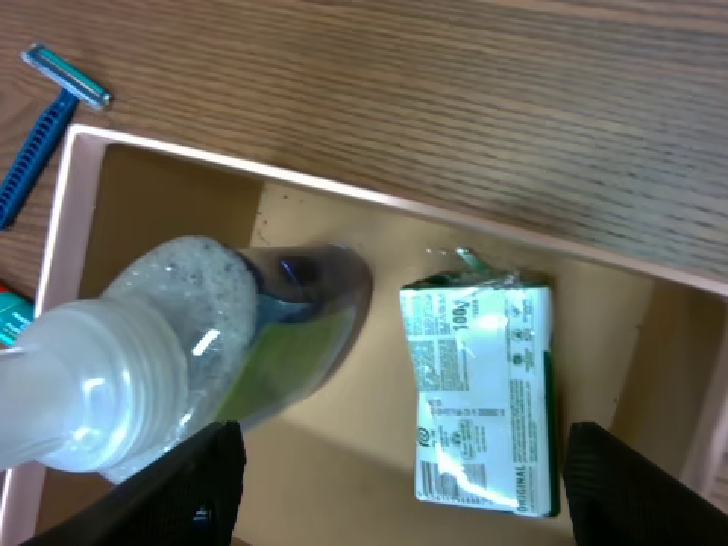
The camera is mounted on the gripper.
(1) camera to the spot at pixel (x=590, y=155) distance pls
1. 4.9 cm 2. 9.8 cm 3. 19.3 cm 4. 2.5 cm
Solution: 3
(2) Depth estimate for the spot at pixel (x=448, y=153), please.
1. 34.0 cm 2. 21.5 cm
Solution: 2
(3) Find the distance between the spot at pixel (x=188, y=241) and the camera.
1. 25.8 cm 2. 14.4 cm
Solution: 2
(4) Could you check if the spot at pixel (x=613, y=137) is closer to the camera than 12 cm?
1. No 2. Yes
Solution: 1
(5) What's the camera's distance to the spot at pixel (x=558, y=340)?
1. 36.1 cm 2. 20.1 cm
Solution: 2
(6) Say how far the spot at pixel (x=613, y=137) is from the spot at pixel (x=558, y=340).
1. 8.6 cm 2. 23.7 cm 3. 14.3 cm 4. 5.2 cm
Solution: 1
